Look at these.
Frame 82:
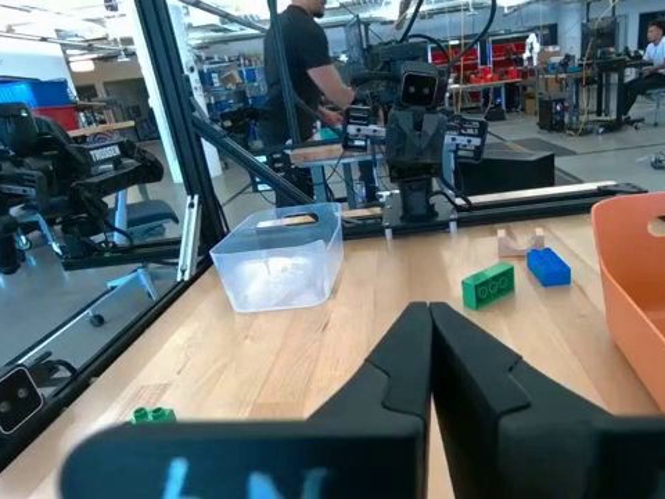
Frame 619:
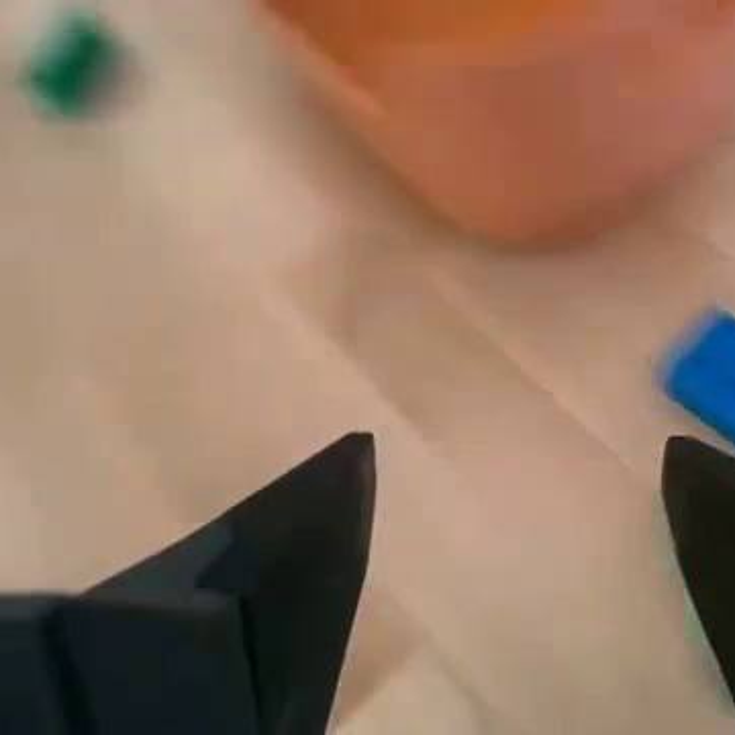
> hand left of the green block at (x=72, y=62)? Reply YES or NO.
NO.
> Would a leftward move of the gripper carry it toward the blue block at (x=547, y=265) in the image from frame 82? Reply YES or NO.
NO.
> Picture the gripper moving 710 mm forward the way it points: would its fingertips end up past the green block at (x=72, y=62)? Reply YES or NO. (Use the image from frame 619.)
YES.
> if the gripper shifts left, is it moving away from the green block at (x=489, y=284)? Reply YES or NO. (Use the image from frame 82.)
YES.
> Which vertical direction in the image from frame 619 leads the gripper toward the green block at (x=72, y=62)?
up
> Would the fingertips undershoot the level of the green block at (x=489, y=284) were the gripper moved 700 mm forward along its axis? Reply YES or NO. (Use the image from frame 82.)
NO.
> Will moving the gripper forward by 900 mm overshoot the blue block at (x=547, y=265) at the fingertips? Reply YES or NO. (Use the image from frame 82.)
YES.
